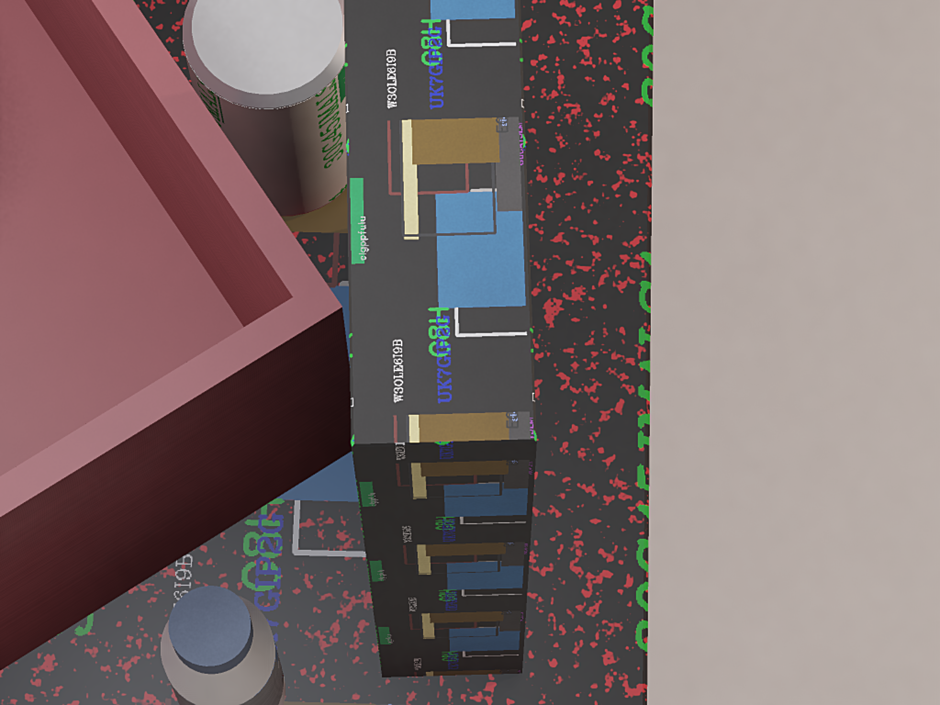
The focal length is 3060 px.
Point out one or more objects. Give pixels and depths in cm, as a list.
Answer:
- bottle (220, 651): 110.9 cm
- can (275, 91): 116.6 cm

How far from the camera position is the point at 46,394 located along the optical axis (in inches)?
49.31

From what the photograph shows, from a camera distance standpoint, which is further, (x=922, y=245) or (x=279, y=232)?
(x=922, y=245)

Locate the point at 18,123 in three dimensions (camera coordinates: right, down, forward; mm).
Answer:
(-190, -97, 1291)

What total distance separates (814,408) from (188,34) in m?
0.94

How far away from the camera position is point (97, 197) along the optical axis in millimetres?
1280

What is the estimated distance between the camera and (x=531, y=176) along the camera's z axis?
1.29m

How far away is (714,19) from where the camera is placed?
83.91 inches

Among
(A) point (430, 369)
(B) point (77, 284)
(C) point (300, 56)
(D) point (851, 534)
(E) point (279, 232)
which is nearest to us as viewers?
(A) point (430, 369)

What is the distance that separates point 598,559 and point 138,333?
0.692ft

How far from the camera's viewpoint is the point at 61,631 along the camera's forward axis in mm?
1222

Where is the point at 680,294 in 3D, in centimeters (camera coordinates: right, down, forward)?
(14.2, -3.9, 206.6)

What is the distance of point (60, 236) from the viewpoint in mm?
1274

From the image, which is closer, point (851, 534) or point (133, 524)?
point (133, 524)

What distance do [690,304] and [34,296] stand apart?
2.832 feet

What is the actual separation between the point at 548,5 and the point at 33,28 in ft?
0.72

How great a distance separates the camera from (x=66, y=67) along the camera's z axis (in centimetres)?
129.9

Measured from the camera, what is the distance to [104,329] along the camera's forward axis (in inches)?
49.66
